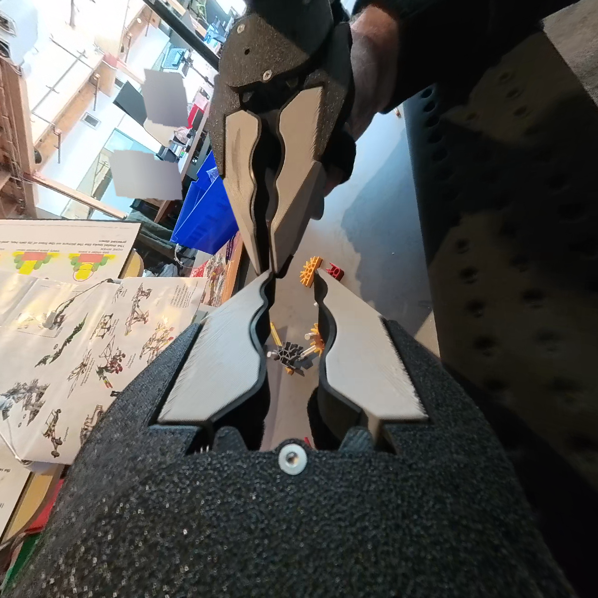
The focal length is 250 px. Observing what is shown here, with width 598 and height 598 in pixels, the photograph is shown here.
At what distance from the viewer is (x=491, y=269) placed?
0.143m

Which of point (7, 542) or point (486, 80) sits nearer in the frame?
point (486, 80)

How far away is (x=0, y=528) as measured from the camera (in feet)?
0.738

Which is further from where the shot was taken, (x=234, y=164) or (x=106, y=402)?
(x=106, y=402)

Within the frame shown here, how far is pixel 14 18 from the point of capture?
9.028ft

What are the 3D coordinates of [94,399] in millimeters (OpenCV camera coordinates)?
(-188, 92, 230)

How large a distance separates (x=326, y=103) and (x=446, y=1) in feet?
0.491

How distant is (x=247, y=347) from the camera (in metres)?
0.083

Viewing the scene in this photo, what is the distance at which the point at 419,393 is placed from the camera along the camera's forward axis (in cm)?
6.9

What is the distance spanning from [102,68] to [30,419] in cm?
747.7

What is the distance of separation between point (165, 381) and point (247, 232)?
0.097m

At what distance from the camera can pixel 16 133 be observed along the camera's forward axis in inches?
172.94

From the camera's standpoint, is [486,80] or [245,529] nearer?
[245,529]

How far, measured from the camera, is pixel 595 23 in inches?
31.65

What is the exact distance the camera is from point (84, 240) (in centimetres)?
37.3

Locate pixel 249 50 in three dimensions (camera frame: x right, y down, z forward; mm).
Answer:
(-30, -148, 150)

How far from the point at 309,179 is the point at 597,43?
1.362 meters
